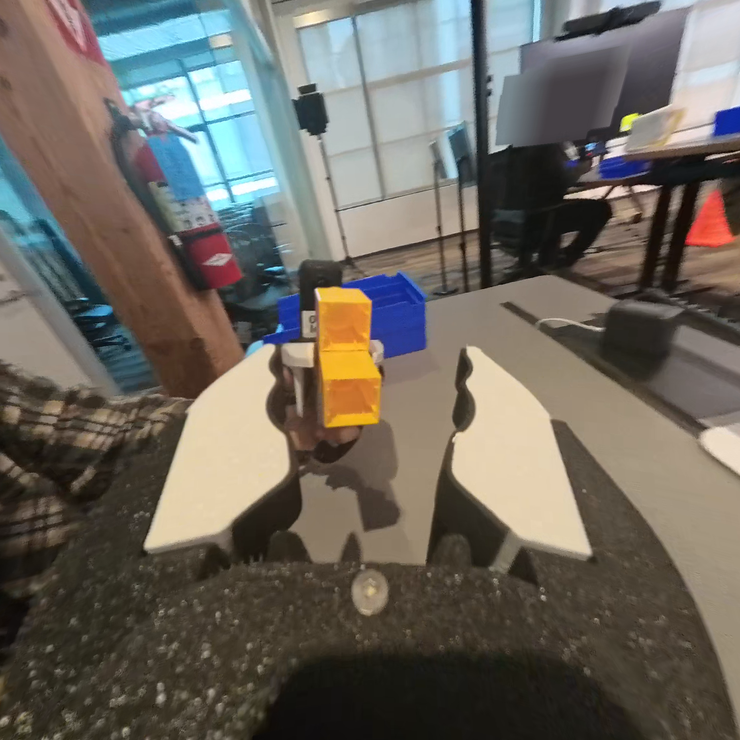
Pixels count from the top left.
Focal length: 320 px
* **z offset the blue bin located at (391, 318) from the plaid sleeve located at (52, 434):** 6.8 inches
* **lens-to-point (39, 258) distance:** 133.5 inches
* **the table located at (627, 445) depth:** 12.9 inches
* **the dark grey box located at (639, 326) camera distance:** 17.1 inches
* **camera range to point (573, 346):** 19.6 inches
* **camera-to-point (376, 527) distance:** 12.1 inches
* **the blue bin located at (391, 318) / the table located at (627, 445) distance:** 13.9 inches
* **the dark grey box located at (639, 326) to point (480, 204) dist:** 38.7 inches
